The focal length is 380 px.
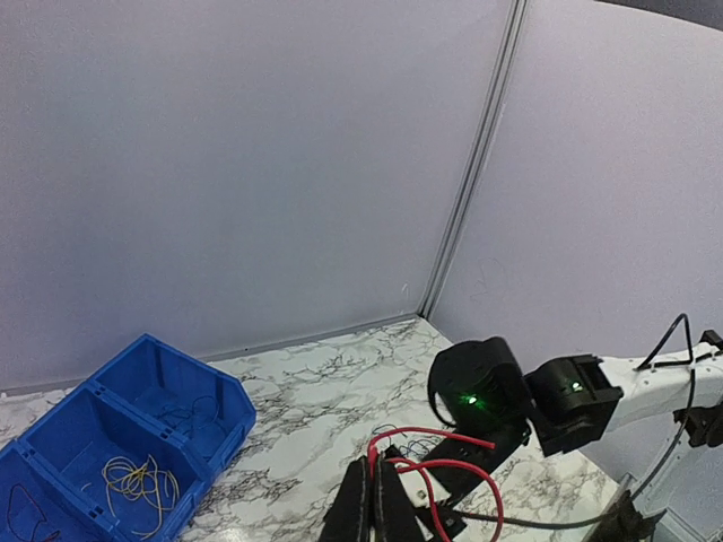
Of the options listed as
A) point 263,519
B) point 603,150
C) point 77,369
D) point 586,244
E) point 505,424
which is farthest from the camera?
point 586,244

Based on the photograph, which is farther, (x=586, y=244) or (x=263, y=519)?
(x=586, y=244)

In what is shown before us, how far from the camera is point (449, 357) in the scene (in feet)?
1.020

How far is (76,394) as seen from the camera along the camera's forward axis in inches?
16.99

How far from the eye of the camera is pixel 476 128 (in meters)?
0.879

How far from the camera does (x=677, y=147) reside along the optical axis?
0.537m

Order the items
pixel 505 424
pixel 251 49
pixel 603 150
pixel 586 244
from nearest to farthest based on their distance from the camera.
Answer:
pixel 505 424 < pixel 251 49 < pixel 603 150 < pixel 586 244

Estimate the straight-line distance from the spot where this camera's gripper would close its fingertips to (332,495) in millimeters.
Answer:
532

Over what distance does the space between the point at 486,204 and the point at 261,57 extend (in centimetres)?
65.1

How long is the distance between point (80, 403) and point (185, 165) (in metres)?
0.408

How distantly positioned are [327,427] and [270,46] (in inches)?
26.08

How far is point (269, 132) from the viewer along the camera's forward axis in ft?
1.965

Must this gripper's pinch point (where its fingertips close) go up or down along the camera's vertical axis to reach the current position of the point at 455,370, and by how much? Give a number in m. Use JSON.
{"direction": "down", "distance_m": 0.021}

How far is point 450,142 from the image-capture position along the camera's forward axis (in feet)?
2.807

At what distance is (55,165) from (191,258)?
290mm

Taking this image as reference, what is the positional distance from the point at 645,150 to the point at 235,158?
2.544ft

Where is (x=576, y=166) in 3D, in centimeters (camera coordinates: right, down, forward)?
(45.4, -24.5, 72.4)

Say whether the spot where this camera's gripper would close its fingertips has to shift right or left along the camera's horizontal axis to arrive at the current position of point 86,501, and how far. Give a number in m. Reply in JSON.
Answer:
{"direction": "left", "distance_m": 0.330}

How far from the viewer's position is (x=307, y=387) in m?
0.741

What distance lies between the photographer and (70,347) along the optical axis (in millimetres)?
548

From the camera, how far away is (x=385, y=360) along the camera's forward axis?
87.3 cm

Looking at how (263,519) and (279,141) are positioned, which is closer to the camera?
(263,519)

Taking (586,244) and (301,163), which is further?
(586,244)

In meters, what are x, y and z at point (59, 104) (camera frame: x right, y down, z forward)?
(-0.431, -0.243, 0.372)

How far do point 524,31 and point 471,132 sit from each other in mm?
307

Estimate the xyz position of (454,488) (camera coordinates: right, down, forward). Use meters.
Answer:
(0.074, 0.181, 0.290)

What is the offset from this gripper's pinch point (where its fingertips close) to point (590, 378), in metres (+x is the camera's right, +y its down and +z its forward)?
(0.202, 0.039, 0.208)
